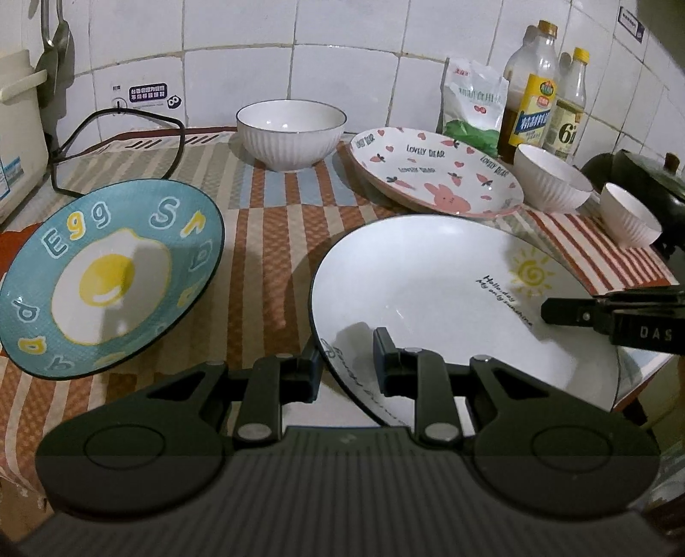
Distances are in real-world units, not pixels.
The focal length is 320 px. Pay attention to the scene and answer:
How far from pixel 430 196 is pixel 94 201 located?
33.5 cm

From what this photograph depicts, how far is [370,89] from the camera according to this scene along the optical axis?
1.365 ft

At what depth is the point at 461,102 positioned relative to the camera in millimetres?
419

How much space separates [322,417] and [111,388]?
12.7 cm

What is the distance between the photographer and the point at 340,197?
307 mm

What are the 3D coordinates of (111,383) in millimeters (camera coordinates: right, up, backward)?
(-139, -71, -142)

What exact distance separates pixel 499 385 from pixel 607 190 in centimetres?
44.1

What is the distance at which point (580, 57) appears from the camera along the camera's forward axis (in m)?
0.35

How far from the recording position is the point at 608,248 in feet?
1.07

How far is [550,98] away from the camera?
39.0 cm

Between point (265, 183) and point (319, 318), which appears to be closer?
point (319, 318)

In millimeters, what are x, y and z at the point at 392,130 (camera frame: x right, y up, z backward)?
(61, 172, -386)

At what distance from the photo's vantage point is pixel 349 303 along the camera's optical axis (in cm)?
18.3

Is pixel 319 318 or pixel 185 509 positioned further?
pixel 319 318

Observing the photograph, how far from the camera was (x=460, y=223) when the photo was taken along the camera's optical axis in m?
0.24

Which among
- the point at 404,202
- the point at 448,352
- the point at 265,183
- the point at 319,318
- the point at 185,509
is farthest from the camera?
the point at 265,183

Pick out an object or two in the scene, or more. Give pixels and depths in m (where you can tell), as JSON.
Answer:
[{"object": "sun drawing", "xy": [531, 272], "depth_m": 0.215}, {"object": "dark pot", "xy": [641, 176]}, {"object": "black cord", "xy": [130, 111]}, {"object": "pink rabbit plate", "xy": [432, 172], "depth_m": 0.366}, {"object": "white bowl", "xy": [291, 133], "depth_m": 0.273}, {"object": "blue egg plate", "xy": [107, 274], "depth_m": 0.194}]

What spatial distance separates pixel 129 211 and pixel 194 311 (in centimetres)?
13.3
